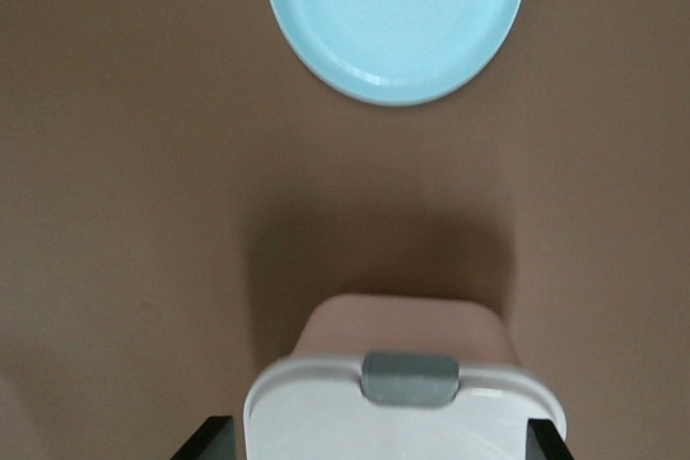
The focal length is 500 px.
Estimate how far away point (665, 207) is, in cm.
43.7
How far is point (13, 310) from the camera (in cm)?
49.8
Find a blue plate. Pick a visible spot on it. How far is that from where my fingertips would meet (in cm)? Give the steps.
Where the fingertips would meet: pixel (380, 445), depth ≈ 16.4 cm
Blue plate: pixel (396, 18), depth ≈ 37.2 cm
Forward = object depth - fingertip depth = 37.2 - 16.4 = 20.8 cm
Right of the fingertips ≈ -0.1 cm
Down from the fingertips ≈ -24.4 cm
Straight-line distance = √(forward² + right² + down²) = √(20.8² + (-0.1)² + (-24.4)²) = 32.1 cm
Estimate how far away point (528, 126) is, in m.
0.410
